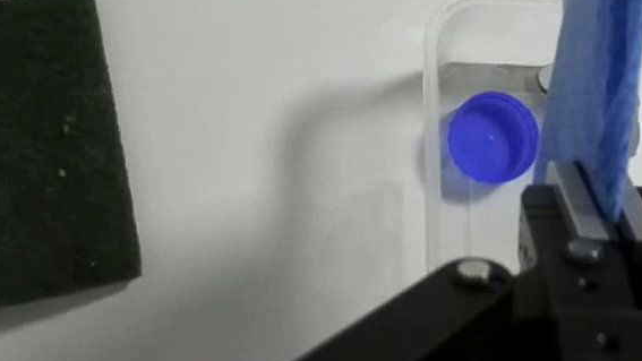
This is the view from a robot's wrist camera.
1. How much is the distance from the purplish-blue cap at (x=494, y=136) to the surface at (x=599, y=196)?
Around 207 mm, point to point.
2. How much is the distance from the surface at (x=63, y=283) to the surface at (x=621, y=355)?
Around 266 mm, point to point.
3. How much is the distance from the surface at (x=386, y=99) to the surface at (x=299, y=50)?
Around 43 mm, point to point.
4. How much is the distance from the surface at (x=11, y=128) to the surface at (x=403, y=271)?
Around 160 mm, point to point.
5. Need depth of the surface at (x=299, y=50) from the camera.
That's 358 mm.
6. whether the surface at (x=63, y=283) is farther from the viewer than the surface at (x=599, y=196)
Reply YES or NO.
YES
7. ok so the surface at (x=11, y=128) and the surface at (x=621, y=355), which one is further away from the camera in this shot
The surface at (x=11, y=128) is deeper.
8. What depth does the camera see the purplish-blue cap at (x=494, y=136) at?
Approximately 351 mm.
